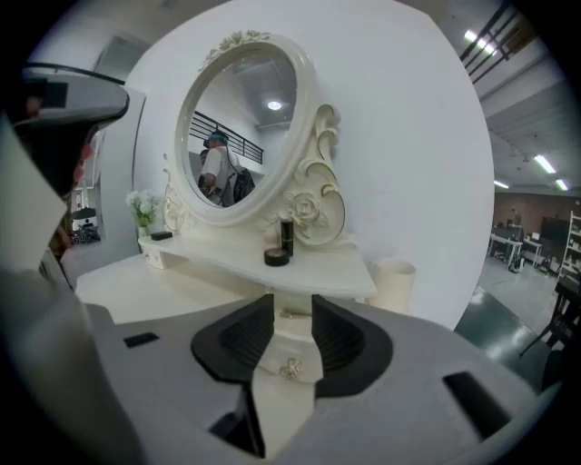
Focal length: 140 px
Which is closest to the camera between the raised shelf seen at column 337, row 271 and the point at column 291, row 164? Reply in plain English.
The raised shelf seen at column 337, row 271 is the nearer one.
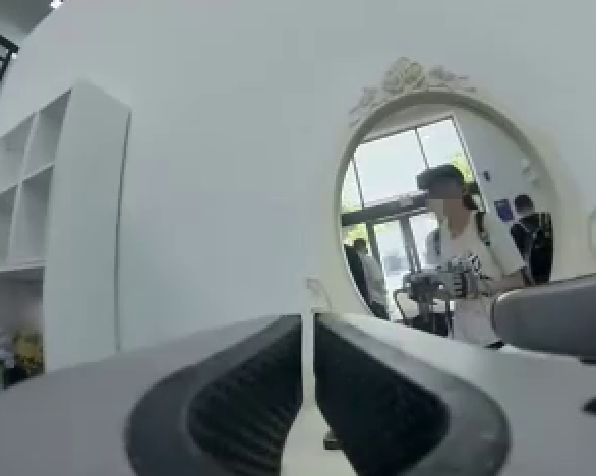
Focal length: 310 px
Which is closest to the camera between the point at column 387, row 161 and the point at column 336, row 361? Reply in plain English.
The point at column 336, row 361 is the nearer one.
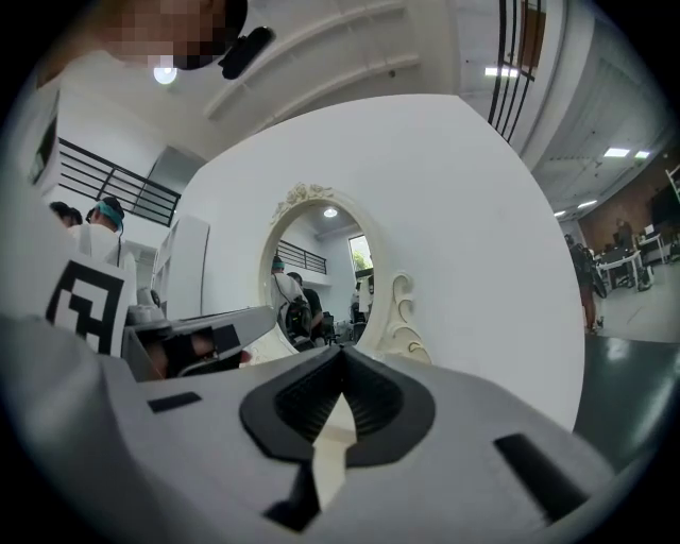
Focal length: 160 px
Which is closest to the camera between the point at column 230, row 201 and the point at column 335, row 164? Reply in plain English.
The point at column 335, row 164 is the nearer one.
